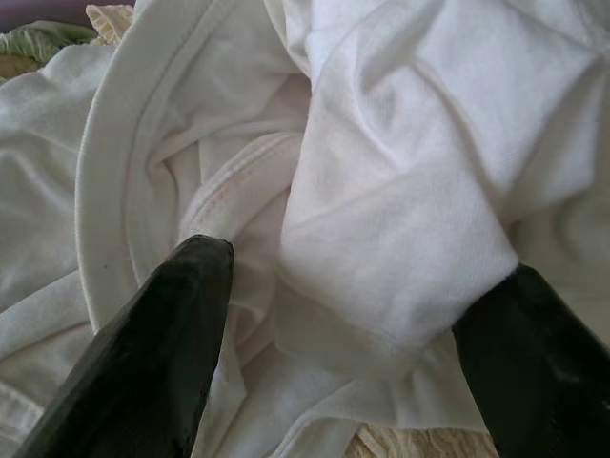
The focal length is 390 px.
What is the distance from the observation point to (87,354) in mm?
63

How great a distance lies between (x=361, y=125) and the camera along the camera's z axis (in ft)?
0.253

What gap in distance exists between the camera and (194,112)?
12.0cm

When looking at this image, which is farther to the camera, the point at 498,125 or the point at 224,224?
the point at 224,224

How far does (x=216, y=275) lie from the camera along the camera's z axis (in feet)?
0.258

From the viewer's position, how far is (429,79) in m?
0.070

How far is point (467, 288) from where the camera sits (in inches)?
2.78

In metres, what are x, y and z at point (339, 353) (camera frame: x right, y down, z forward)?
(0.009, 0.033, 0.098)

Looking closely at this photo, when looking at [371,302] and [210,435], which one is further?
[210,435]

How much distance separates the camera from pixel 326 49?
9.1 cm

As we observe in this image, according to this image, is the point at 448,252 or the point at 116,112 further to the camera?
the point at 116,112

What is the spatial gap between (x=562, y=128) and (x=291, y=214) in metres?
0.060

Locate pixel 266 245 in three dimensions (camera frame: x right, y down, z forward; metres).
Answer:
(-0.010, 0.005, 0.096)

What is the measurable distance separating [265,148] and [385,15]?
47 mm

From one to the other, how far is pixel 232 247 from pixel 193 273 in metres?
0.012

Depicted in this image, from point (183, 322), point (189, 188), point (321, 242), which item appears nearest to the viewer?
point (183, 322)

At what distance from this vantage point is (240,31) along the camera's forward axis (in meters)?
0.112

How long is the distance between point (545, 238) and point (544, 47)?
52mm

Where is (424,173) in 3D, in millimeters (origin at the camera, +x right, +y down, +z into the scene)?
(21, -9, 67)

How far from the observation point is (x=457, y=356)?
0.290ft

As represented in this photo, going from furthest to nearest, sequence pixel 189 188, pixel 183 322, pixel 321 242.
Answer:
pixel 189 188, pixel 321 242, pixel 183 322

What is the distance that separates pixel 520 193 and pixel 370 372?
0.182 ft

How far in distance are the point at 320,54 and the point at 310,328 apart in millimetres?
69
